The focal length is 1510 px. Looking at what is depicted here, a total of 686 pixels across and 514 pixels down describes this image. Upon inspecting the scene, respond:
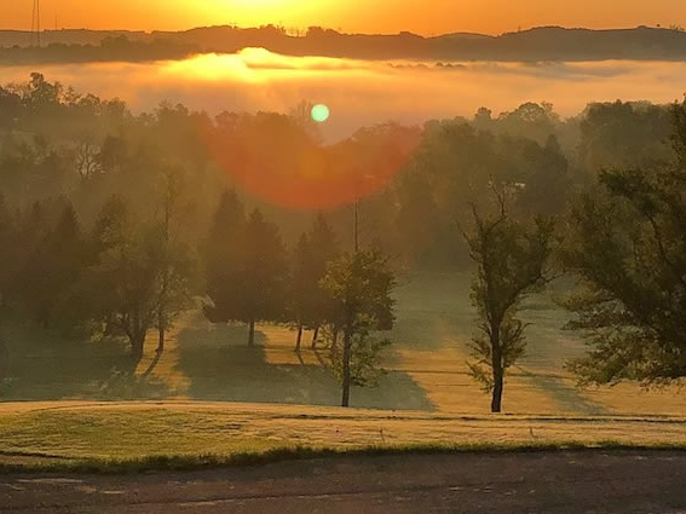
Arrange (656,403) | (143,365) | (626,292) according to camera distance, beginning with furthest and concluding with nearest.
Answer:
(143,365) → (656,403) → (626,292)

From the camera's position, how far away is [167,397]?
64419 mm

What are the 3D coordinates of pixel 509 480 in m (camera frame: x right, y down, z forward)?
(2.67, 3.60, 24.45)

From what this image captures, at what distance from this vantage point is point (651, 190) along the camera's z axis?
4628 cm

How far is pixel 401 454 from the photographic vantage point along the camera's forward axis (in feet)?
86.6

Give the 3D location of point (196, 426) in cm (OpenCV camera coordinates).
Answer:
(-304, 351, 3111)

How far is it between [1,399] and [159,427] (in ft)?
103

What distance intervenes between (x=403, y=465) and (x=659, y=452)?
189 inches

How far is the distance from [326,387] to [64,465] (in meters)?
44.7

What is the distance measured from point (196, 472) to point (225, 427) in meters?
6.40

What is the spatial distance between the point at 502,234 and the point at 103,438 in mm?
28166

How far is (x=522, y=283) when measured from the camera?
2149 inches

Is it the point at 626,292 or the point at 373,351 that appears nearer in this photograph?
the point at 626,292

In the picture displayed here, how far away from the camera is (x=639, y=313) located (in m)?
46.5

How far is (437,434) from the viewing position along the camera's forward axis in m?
29.9

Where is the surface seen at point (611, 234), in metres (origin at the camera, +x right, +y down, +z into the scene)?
(8.48, -0.73, 48.33)

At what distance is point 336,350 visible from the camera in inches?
3056

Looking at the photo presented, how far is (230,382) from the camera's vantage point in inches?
2763

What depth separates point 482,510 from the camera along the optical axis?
22.4 m

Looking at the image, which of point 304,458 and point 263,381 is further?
point 263,381

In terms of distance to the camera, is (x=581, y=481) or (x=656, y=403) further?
(x=656, y=403)

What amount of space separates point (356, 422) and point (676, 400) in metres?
32.1

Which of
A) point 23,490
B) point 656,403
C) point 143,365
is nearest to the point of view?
point 23,490
